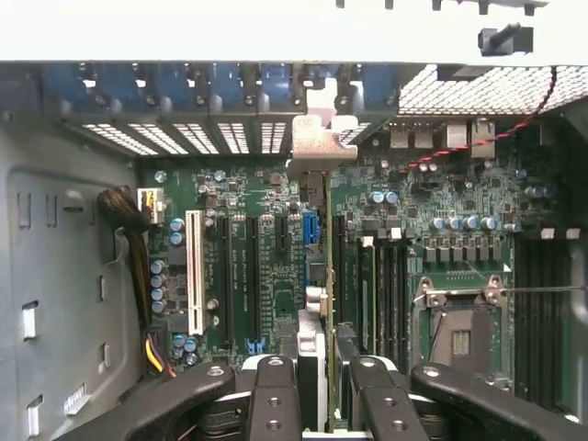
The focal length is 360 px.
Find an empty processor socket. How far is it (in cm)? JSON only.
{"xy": [459, 334], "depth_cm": 27.4}
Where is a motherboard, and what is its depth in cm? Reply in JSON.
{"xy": [266, 249], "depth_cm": 26.4}
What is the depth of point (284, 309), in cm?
26.5
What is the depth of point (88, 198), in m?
0.187
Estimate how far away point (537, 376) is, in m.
0.280
